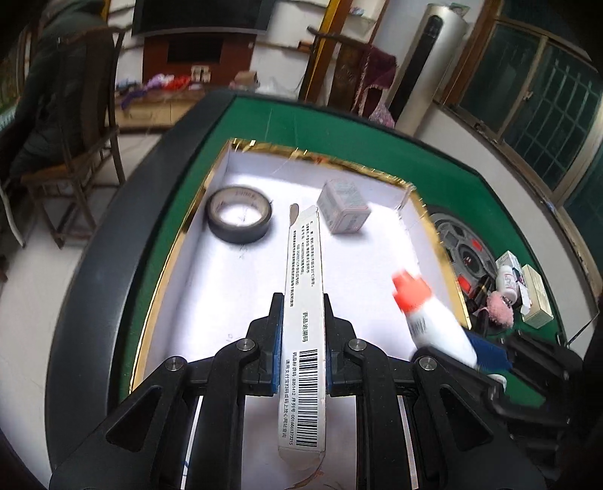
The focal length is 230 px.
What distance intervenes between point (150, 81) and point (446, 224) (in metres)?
2.417

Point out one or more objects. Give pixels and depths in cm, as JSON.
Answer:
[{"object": "carton", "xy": [303, 320], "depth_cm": 8.5}, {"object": "tray", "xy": [181, 241], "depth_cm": 13.7}, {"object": "table", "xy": [339, 124], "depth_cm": 45.3}]

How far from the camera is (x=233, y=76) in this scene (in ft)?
5.208

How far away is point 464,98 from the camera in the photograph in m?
1.291

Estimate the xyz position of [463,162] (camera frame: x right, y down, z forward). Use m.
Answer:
(1.219, -0.632, 1.322)

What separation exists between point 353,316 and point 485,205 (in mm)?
557

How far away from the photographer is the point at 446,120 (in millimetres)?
1451

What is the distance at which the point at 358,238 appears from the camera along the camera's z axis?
233 millimetres

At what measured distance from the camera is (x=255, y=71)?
1554mm

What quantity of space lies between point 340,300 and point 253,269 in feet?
0.242

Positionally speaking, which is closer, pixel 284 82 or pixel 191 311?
pixel 191 311

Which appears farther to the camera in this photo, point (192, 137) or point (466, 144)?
point (466, 144)

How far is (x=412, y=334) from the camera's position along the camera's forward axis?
0.110 m

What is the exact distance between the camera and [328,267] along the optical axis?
201mm

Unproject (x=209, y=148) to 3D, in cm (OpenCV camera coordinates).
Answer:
(-12.0, -13.3, 27.6)

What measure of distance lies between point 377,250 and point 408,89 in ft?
6.113

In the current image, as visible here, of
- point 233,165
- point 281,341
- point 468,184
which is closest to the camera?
point 281,341

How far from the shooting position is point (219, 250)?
0.180 meters
